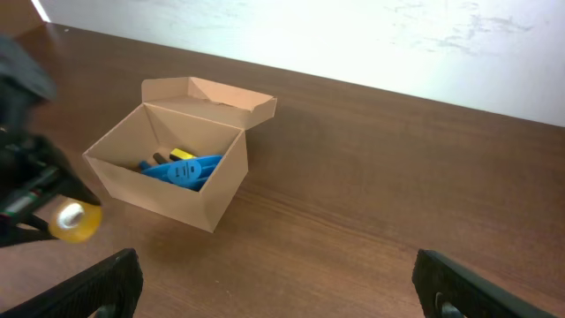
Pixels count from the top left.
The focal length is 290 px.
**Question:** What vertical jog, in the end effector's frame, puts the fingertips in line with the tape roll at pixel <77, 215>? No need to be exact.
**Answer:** Down by 13 cm

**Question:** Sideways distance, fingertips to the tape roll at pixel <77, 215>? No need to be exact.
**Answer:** Left by 24 cm

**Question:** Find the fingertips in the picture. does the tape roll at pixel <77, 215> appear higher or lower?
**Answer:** Higher

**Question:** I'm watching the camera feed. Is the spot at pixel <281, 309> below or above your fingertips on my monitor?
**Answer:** Below

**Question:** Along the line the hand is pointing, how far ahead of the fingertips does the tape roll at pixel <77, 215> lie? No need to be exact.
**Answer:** About 20 cm

